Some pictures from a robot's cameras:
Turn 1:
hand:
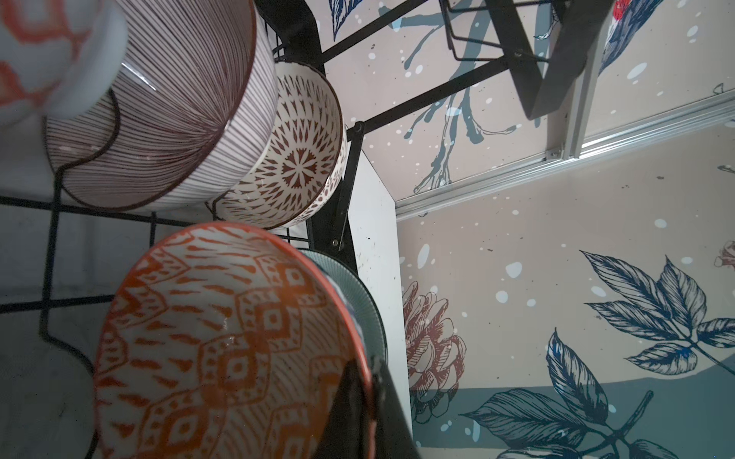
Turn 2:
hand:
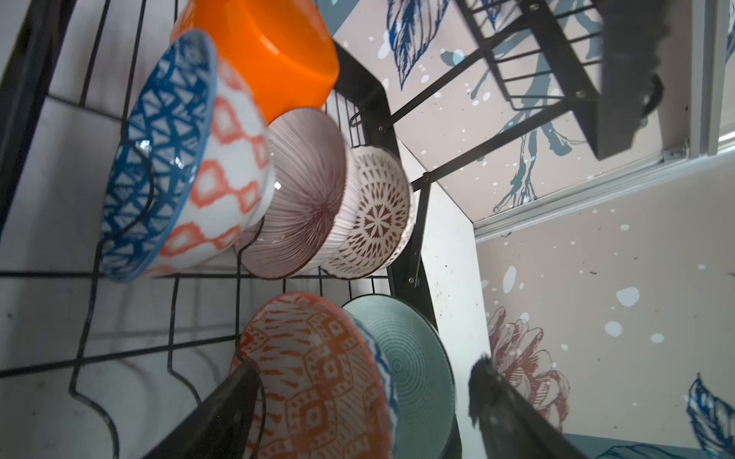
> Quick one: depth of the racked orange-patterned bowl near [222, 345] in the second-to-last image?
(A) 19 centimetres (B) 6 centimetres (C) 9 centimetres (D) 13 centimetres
D
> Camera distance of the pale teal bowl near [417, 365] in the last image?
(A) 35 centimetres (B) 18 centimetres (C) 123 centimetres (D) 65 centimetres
B
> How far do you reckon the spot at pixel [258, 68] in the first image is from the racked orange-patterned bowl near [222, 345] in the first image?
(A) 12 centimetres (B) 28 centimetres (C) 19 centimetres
A
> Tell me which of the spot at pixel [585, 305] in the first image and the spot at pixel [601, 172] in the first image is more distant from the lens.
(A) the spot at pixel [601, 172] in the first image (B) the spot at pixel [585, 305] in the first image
A
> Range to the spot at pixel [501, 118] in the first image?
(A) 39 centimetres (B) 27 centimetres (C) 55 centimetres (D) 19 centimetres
C
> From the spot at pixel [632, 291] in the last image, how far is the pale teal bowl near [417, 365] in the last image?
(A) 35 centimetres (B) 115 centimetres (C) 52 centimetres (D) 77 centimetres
C
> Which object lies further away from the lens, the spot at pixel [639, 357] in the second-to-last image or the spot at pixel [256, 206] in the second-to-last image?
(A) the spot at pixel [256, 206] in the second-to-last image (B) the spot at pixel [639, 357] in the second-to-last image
B
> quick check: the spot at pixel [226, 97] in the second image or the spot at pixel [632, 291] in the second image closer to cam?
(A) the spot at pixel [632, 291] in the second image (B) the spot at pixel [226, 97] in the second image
B
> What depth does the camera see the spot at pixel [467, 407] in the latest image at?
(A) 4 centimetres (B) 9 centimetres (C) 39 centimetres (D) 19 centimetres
C
